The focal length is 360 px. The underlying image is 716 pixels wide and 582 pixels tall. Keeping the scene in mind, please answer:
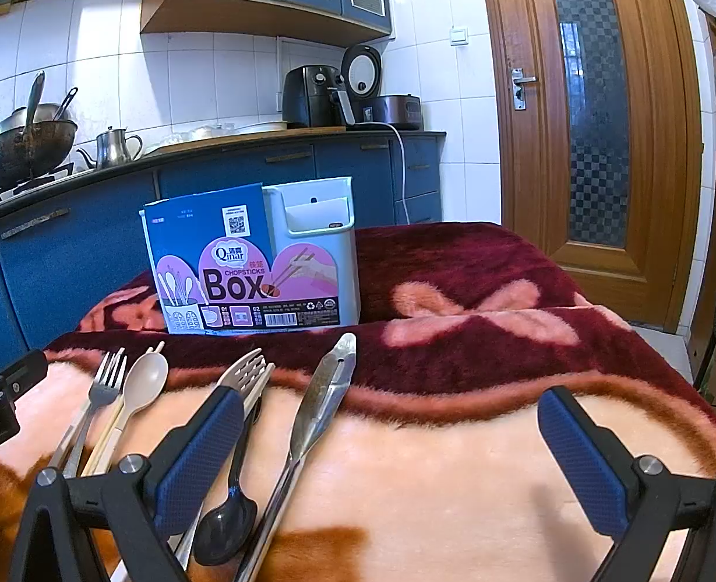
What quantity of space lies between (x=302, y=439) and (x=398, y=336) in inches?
4.51

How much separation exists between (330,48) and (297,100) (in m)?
0.601

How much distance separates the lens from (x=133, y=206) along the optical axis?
613 millimetres

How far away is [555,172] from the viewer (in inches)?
47.80

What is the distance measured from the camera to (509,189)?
1.363m

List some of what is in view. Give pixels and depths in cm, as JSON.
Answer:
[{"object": "beige spoon", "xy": [144, 384], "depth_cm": 21.1}, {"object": "wooden door", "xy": [586, 103], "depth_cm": 102.6}, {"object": "pale blue utensil holder", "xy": [257, 258], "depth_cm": 26.6}, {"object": "black spoon", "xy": [228, 512], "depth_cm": 11.3}, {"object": "fork", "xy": [97, 398], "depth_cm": 20.3}]

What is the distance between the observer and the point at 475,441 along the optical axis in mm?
153

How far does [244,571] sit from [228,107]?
1.468 m

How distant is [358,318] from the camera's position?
0.303m

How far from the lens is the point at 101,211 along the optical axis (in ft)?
1.832

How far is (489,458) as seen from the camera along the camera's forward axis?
0.463 ft

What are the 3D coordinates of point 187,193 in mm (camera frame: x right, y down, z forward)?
(-380, -212, 705)

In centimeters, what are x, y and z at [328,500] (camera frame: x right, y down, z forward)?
(-1.4, 8.8, 13.2)

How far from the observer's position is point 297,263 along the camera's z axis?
26.9 centimetres

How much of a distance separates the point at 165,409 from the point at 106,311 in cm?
27.1

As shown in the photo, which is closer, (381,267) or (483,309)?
(483,309)

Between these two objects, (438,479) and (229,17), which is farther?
(229,17)

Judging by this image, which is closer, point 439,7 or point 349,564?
point 349,564
